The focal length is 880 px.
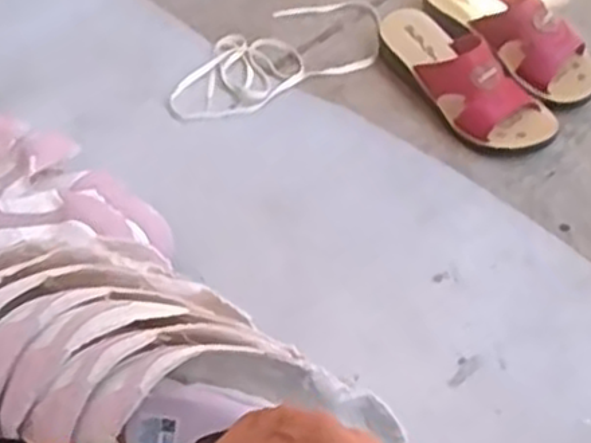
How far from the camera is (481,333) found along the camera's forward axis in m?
0.820

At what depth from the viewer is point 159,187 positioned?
36.90 inches

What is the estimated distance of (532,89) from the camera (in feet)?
3.079

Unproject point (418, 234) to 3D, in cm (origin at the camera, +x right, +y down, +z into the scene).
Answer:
(12.2, 1.3, 87.2)

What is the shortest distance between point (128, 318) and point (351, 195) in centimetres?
39.8

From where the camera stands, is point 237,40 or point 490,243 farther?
point 237,40

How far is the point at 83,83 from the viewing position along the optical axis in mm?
987

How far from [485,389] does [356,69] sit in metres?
0.397

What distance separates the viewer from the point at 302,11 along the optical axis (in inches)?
41.04

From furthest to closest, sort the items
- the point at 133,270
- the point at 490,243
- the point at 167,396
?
the point at 490,243 → the point at 133,270 → the point at 167,396

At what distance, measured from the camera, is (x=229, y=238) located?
0.904 metres

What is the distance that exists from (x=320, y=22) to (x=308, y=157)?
7.68 inches

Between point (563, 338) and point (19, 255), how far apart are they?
0.494 metres

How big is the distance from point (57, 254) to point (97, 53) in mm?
441

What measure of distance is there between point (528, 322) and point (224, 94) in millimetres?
408

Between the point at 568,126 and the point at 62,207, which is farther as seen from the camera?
the point at 568,126

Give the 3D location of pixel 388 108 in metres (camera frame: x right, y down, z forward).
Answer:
(0.102, -0.122, 0.970)

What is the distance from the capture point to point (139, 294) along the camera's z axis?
584 millimetres

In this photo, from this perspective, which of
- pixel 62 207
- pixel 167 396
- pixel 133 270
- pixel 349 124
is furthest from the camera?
pixel 349 124

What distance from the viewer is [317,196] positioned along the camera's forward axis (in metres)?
0.904

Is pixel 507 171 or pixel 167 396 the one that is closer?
pixel 167 396

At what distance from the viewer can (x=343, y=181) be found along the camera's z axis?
0.908 meters

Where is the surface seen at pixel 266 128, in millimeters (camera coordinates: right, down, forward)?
(-31, -98, 953)
